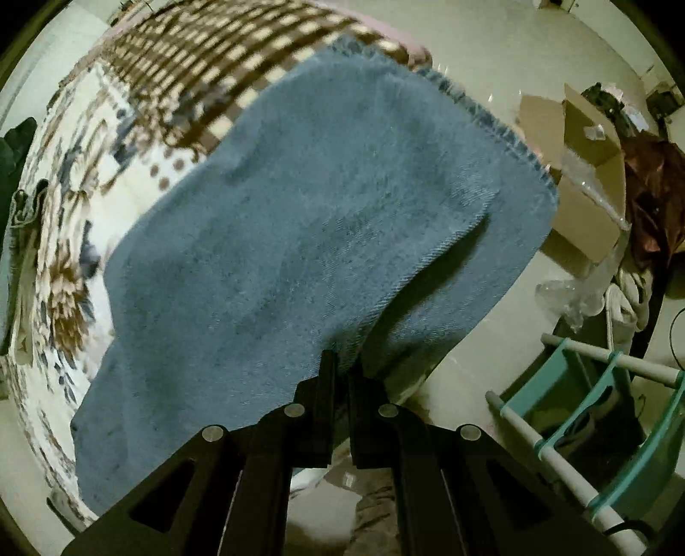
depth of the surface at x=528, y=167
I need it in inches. Looks like 4.8 inches.
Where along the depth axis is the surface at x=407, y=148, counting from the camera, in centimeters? Estimated at 13.5 centimeters.
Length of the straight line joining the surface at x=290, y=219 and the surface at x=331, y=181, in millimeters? They're about 33 millimeters apart.
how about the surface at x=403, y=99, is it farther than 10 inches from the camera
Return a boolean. False
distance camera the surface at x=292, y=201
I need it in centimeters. 14.8 centimeters or so.
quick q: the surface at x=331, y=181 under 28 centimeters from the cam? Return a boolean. True
